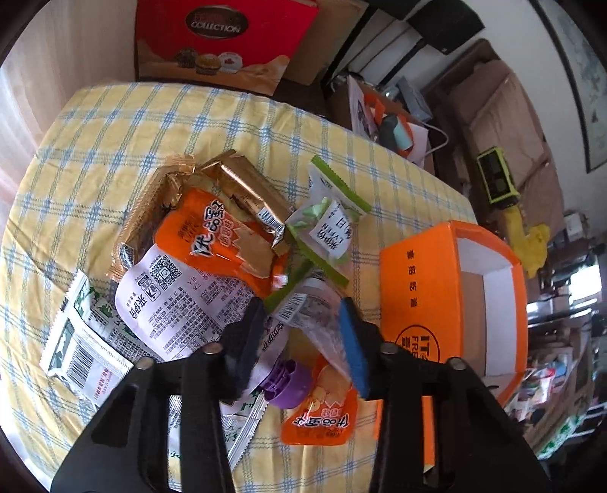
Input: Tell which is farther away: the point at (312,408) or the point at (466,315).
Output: point at (466,315)
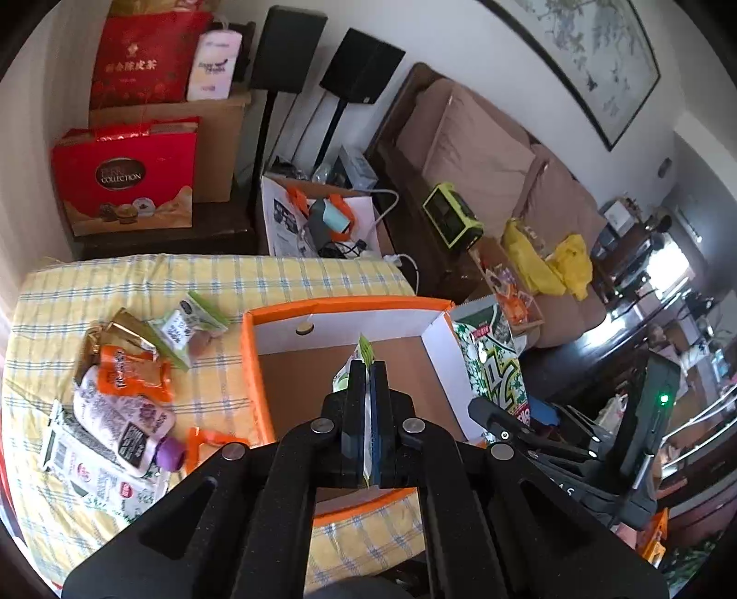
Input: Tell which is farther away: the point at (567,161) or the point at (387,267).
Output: point at (567,161)
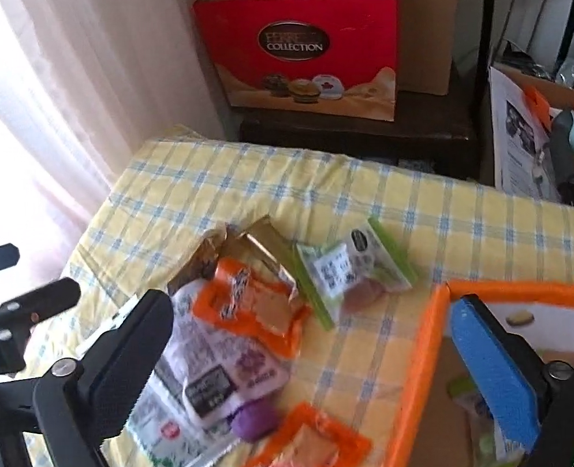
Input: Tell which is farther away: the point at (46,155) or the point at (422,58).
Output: point at (422,58)
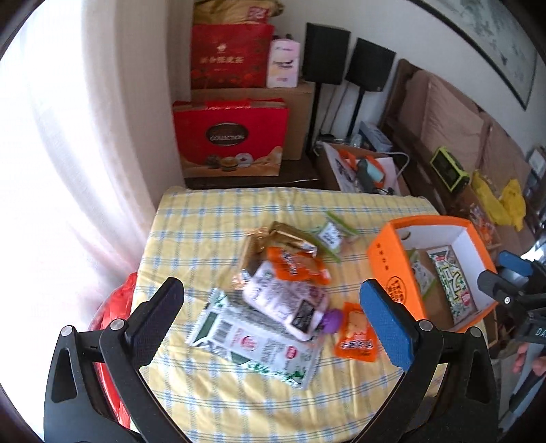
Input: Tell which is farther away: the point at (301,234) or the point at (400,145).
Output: point at (400,145)
